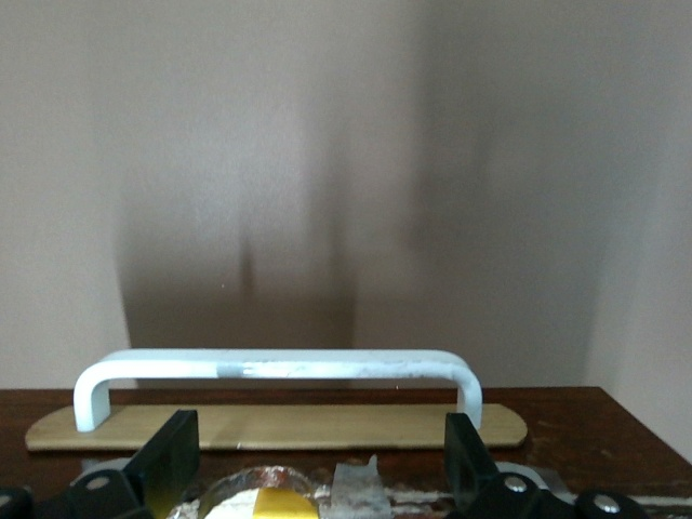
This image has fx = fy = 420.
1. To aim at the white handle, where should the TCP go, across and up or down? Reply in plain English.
The end effector points straight at the white handle after shifting 0.3 inches to the left and 0.8 inches up.
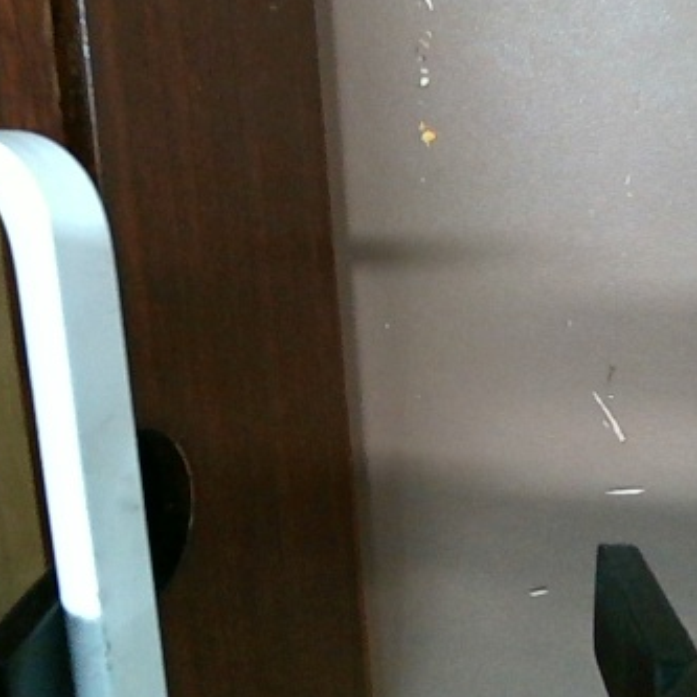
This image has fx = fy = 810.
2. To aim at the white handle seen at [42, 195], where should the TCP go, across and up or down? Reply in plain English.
The end effector points straight at the white handle after shifting 1.7 inches to the left and 2.9 inches up.
